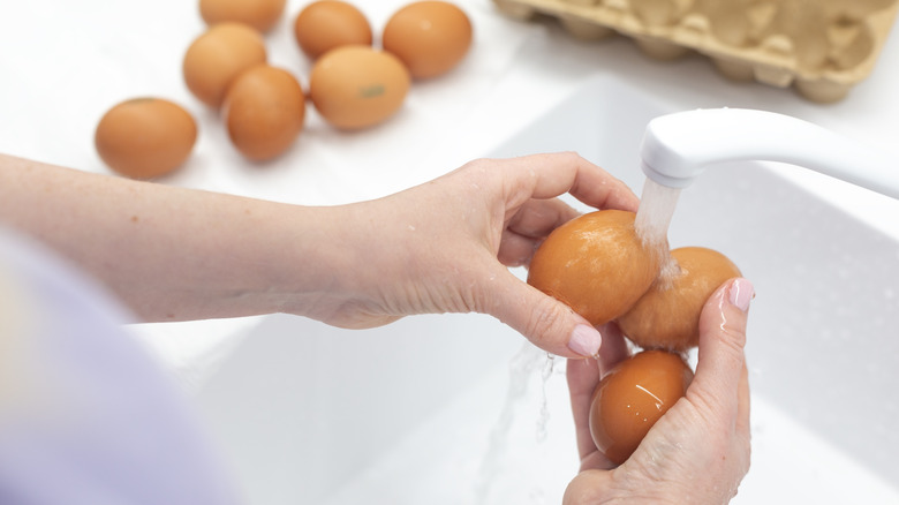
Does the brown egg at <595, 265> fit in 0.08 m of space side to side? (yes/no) yes
